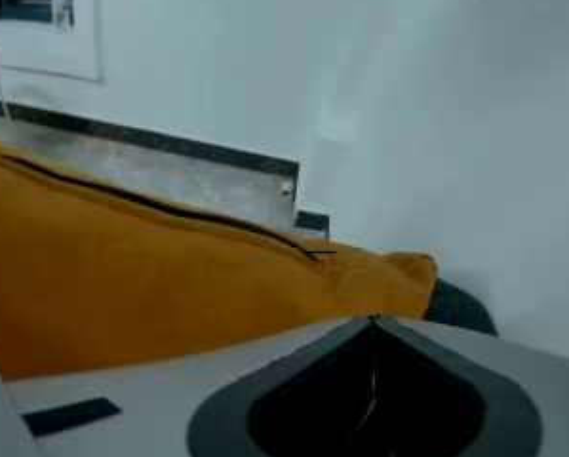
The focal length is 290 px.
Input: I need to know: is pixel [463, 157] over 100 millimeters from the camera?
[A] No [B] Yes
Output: B
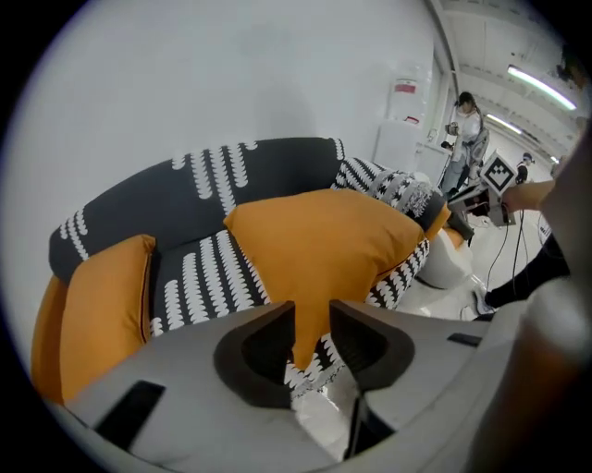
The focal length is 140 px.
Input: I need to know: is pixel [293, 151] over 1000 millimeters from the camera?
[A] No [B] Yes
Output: A
